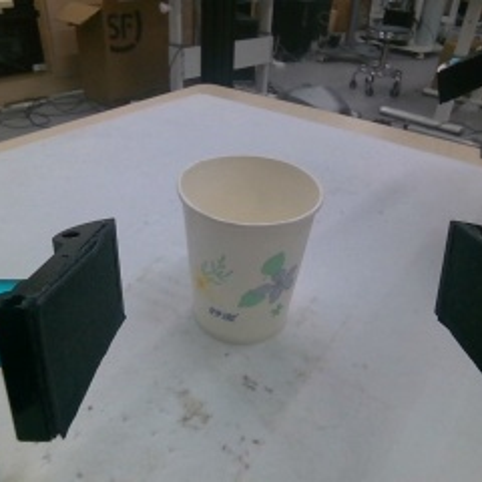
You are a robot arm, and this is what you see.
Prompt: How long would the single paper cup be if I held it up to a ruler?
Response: 3.9 inches

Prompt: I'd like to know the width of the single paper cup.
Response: 2.2 inches

